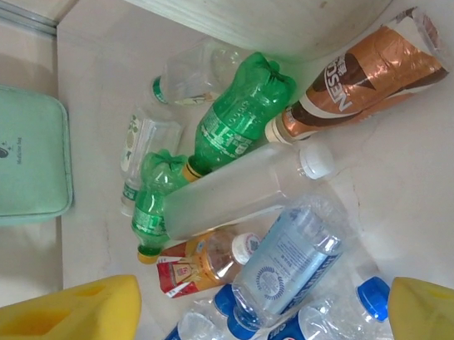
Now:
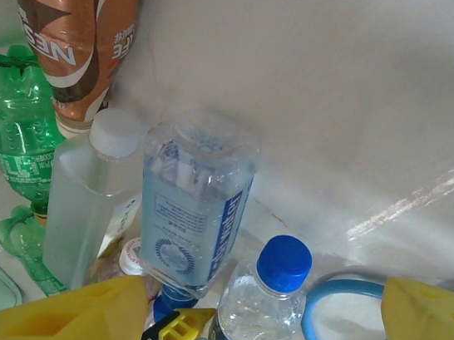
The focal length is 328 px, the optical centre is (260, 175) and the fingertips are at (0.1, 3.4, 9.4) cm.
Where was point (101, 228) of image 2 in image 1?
[246, 210]
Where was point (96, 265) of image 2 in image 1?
[206, 231]
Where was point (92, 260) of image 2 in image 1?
[208, 227]
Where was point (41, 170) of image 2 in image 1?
[231, 145]
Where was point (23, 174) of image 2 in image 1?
[218, 140]
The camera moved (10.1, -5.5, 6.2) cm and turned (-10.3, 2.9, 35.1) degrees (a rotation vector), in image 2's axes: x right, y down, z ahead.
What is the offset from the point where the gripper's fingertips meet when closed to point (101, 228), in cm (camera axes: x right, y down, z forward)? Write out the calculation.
Match in image 1: (246, 210)
Lens distortion: small
With the camera's turn undone = (246, 210) rotated by (10.3, -2.9, -35.1) degrees = (236, 161)
Parallax in x = 236 − 101 = 135 px
Pixels from centre = 236 − 260 = -24 px
Depth = (focal length × move right − pixels from centre × move ahead) ÷ parallax = (328 × 10.1 − (-24) × 6.2) ÷ 135 = (3312.8 − (-148.8)) ÷ 135 = 3461.6 ÷ 135 = 25.6 cm
Right of the camera = (x − centre x) × depth ÷ focal length = (101 − 260) × 25.6 ÷ 328 = -12.4 cm
Down from the camera = (y − centre y) × depth ÷ focal length = (228 − 175) × 25.6 ÷ 328 = 4.1 cm
From the fingertips = (right, down, depth) − fingertips = (-12.4, 4.1, 25.6) − (0.1, 3.4, 9.4) = (-12.5, 0.7, 16.2) cm
If I closed now, would that point be between the fingertips? no
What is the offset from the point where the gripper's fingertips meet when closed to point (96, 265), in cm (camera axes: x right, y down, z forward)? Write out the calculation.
Match in image 1: (206, 231)
Lens distortion: small
With the camera's turn undone = (206, 231) rotated by (10.3, -2.9, -35.1) degrees = (215, 201)
Parallax in x = 215 − 96 = 119 px
Pixels from centre = 215 − 260 = -45 px
Depth = (focal length × move right − pixels from centre × move ahead) ÷ parallax = (328 × 10.1 − (-45) × 6.2) ÷ 119 = (3312.8 − (-279)) ÷ 119 = 3591.8 ÷ 119 = 30.2 cm
Right of the camera ≈ -15.2 cm
Down from the camera ≈ 8.4 cm
From the fingertips = (right, down, depth) − fingertips = (-15.2, 8.4, 30.2) − (0.1, 3.4, 9.4) = (-15.3, 5.0, 20.8) cm
If I closed now, would that point be between the fingertips? no
